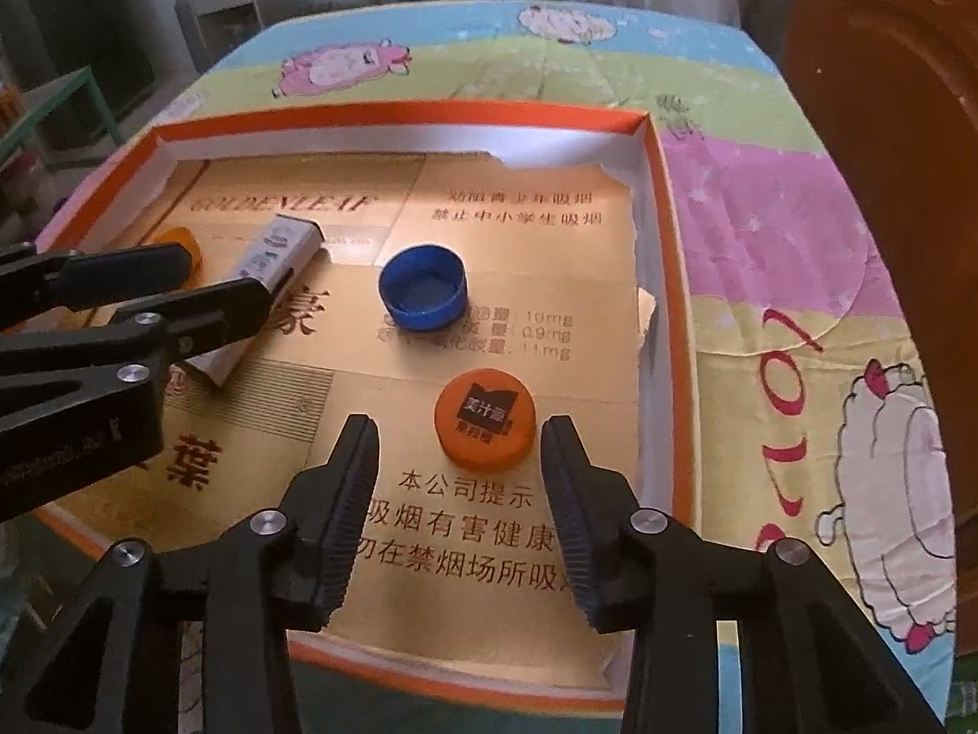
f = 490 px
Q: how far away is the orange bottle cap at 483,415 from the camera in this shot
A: 13.7 cm
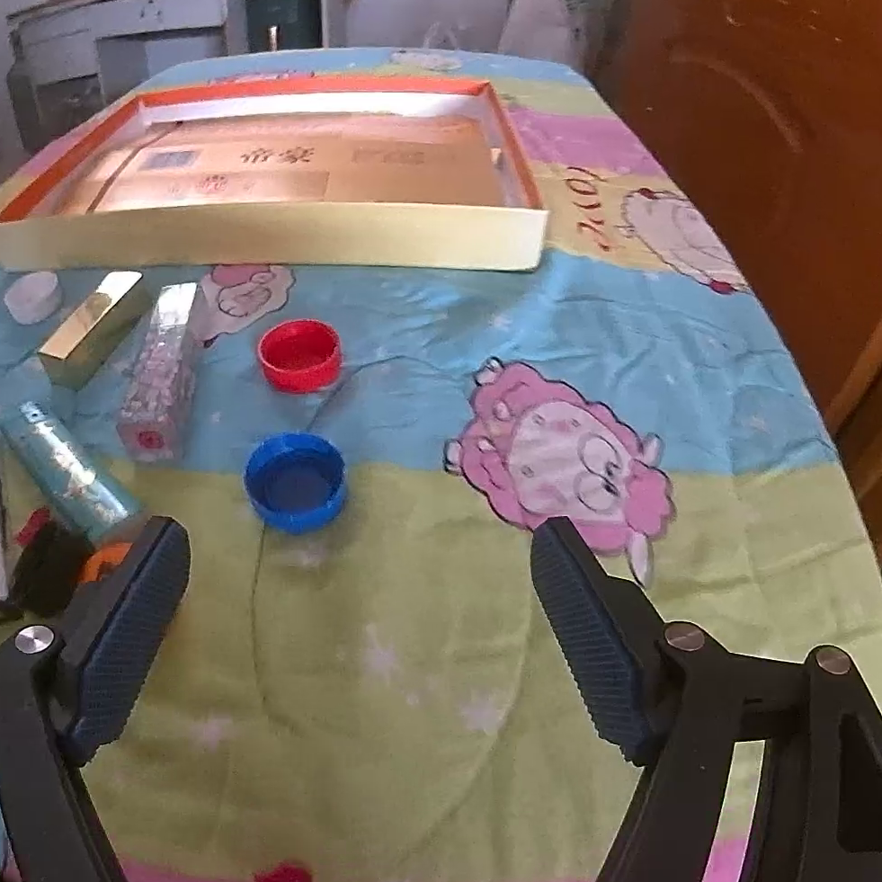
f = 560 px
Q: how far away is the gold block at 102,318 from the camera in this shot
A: 21.7 cm
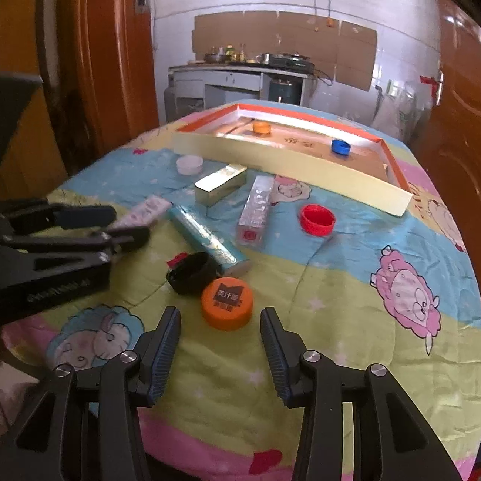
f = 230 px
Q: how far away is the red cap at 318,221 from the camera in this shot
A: 18.6 cm
